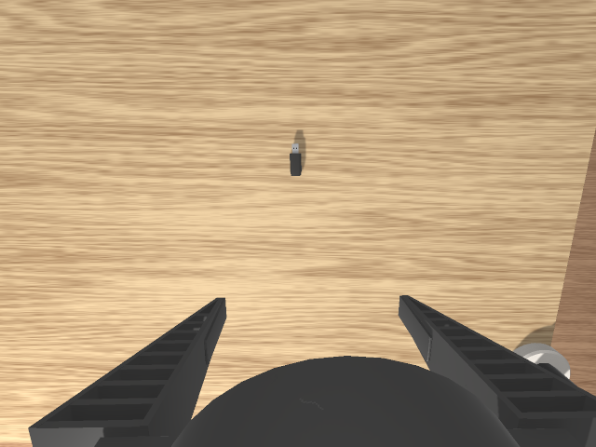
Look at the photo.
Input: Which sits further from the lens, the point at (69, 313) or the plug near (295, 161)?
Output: the point at (69, 313)
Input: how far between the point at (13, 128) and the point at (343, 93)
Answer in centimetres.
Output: 42.7 centimetres
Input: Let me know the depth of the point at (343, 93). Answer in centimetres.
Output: 39.3 centimetres
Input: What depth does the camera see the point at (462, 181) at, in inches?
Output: 16.4 inches
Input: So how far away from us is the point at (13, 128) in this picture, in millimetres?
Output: 405 millimetres
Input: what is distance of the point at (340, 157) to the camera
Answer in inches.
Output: 16.2 inches
